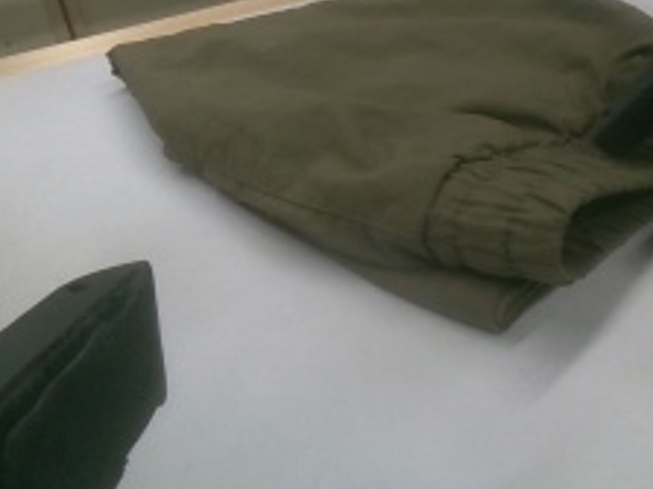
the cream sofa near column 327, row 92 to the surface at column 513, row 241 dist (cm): No cream sofa visible
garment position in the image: column 352, row 115
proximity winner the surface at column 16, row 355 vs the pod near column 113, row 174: No pod in this image
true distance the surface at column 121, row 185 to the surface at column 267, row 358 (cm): 12.9
